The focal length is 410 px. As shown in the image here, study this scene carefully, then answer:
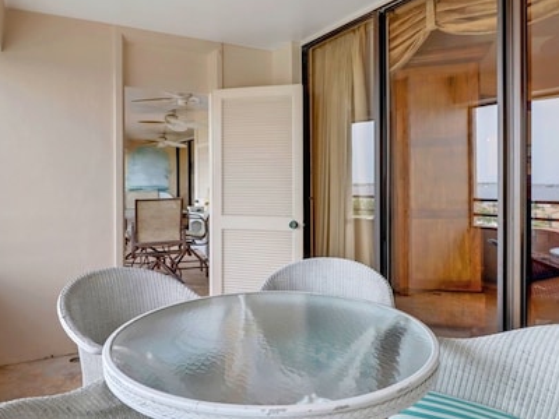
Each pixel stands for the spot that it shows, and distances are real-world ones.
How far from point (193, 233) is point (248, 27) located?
12.6 ft

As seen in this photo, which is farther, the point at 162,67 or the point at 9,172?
the point at 162,67

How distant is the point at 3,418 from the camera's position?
87 cm

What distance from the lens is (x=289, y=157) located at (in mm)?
3355

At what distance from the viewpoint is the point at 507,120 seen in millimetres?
2105

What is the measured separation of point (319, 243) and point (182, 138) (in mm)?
6084

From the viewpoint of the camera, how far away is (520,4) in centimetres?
203

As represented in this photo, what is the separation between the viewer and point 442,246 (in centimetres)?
289

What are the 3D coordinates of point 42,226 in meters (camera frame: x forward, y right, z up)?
(2.91, -1.71, -0.12)

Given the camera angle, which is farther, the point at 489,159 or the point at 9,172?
the point at 9,172

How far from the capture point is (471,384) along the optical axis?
4.89 feet

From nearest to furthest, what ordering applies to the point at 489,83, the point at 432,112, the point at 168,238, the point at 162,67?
the point at 489,83 < the point at 432,112 < the point at 162,67 < the point at 168,238

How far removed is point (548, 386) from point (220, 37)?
3.16 metres

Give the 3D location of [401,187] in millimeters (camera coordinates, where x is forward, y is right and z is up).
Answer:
(2828, 825, 149)

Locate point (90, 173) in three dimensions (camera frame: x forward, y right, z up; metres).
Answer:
(3.05, -1.43, 0.27)

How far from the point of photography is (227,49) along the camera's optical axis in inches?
140

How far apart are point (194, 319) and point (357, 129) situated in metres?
2.06

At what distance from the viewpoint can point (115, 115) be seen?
310cm

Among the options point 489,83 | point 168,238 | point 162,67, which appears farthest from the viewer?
point 168,238

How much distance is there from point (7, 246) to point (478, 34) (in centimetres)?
328

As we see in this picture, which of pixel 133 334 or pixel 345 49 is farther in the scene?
pixel 345 49

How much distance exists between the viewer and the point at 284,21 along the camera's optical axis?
311 centimetres

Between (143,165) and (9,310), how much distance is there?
736 centimetres
